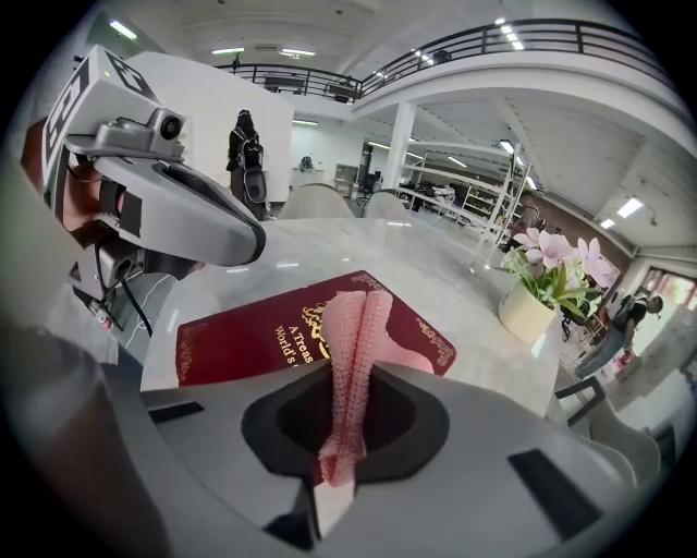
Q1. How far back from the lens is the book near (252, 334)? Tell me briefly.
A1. 12.3 cm from the camera.

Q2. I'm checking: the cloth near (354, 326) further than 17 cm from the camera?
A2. no

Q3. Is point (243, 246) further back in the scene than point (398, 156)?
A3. no

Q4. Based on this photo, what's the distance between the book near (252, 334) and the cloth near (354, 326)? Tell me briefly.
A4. It comes to 9.3 cm.

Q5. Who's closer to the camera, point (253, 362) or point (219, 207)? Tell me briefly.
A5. Point (219, 207) sits closer.

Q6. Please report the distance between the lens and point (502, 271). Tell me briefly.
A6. Looks like 45.5 cm.

